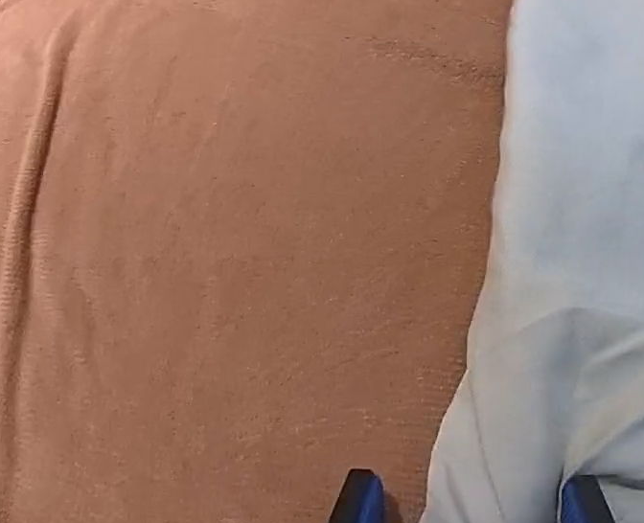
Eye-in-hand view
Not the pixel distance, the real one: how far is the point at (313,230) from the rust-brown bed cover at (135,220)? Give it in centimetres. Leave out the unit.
5.9
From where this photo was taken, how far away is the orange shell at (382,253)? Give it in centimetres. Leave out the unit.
Orange shell not visible
